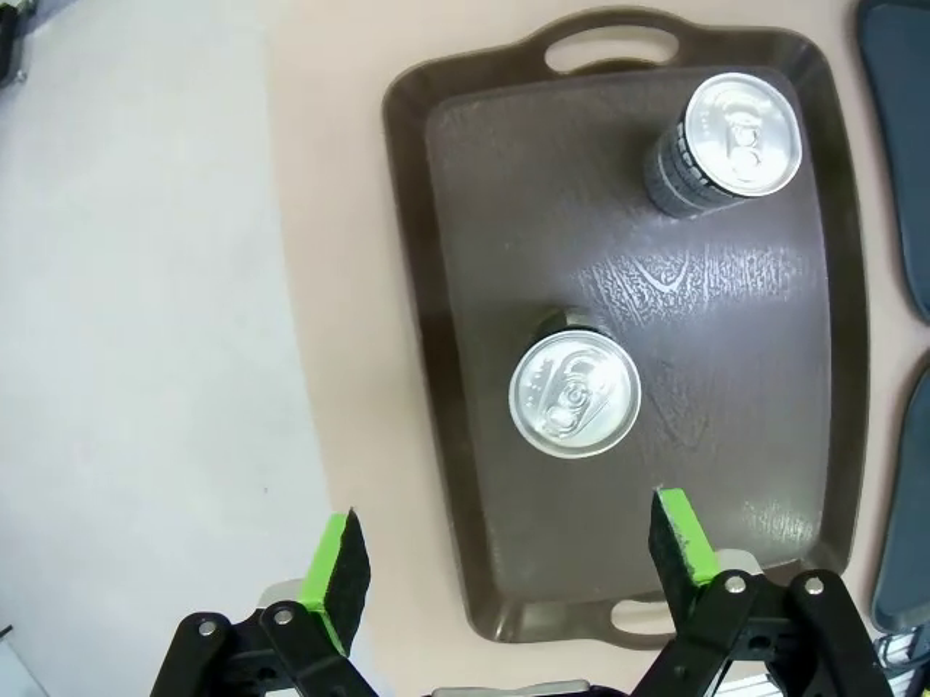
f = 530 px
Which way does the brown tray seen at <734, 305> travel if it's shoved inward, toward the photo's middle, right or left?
Left

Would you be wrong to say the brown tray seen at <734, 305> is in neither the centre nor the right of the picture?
Yes

